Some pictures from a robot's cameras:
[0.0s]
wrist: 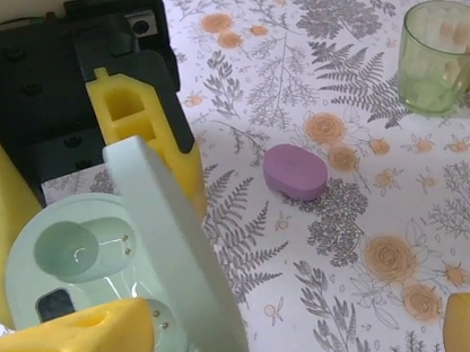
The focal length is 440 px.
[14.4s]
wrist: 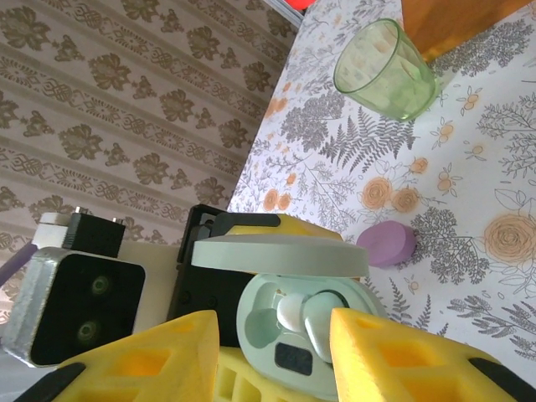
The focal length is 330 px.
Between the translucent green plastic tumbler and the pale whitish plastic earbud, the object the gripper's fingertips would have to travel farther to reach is the translucent green plastic tumbler.
